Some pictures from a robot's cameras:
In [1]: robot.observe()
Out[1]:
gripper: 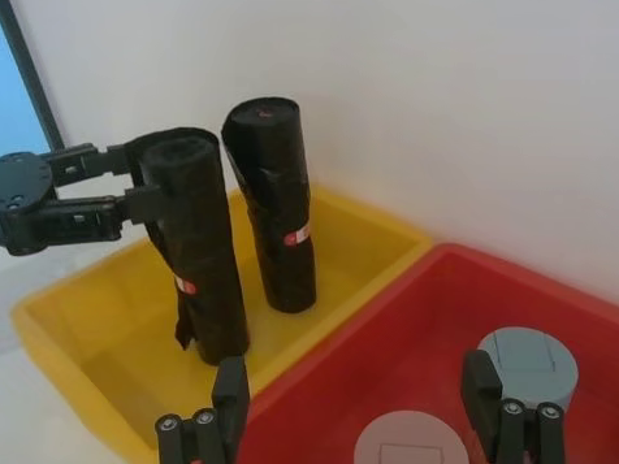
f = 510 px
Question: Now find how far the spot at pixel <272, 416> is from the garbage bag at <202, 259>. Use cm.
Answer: approx. 10.2 centimeters

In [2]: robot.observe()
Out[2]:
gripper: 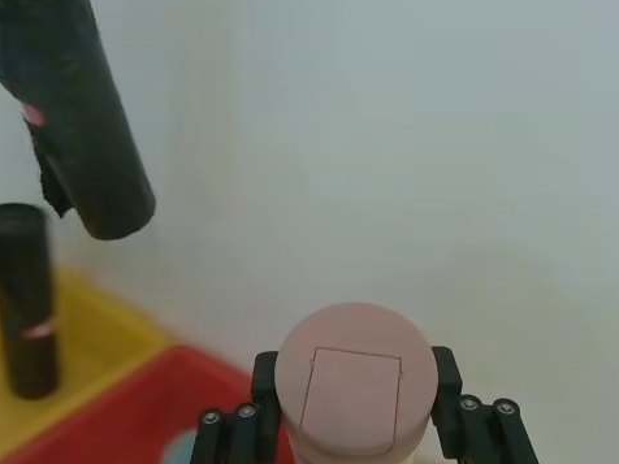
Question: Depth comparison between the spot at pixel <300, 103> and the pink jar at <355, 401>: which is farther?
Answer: the spot at pixel <300, 103>

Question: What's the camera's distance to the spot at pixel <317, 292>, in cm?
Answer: approx. 37.1 centimeters

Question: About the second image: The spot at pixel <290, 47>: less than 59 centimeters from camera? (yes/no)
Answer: yes

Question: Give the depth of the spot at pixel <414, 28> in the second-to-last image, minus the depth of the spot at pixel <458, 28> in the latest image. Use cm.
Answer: 7.2 centimeters

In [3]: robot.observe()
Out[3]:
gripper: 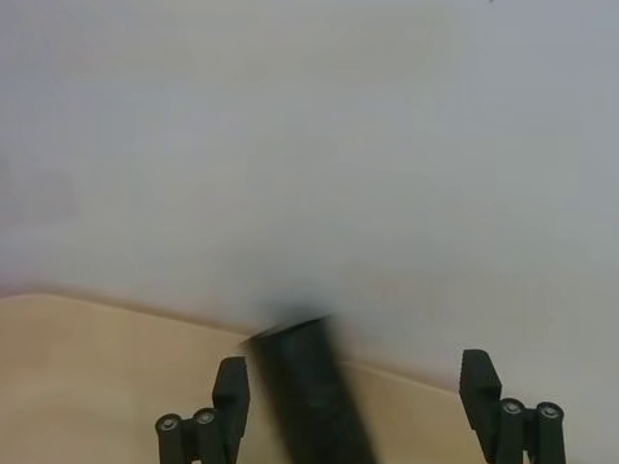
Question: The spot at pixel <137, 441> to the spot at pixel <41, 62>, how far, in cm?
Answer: approx. 20.8 centimeters

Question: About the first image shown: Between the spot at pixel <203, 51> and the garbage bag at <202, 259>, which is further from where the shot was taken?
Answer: the spot at pixel <203, 51>

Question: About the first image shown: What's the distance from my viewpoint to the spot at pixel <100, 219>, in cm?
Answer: approx. 24.3 centimeters

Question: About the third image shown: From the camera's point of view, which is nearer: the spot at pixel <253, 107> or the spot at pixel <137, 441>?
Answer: the spot at pixel <253, 107>

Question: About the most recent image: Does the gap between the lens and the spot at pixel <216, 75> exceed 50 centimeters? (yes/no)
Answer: no

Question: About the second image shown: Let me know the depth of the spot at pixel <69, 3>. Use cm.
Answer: approx. 18.8 centimeters

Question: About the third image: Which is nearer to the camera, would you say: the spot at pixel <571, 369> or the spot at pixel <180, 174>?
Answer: the spot at pixel <180, 174>

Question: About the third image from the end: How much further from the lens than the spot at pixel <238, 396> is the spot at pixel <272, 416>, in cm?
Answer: approx. 10.7 centimeters

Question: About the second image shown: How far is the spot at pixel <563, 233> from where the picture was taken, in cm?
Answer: approx. 26.5 centimeters

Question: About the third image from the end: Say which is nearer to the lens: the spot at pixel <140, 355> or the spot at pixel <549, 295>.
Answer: the spot at pixel <549, 295>

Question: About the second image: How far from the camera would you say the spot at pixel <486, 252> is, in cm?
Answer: approx. 29.1 centimeters

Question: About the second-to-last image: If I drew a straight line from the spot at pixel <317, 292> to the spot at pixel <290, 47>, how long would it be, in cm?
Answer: approx. 16.7 centimeters

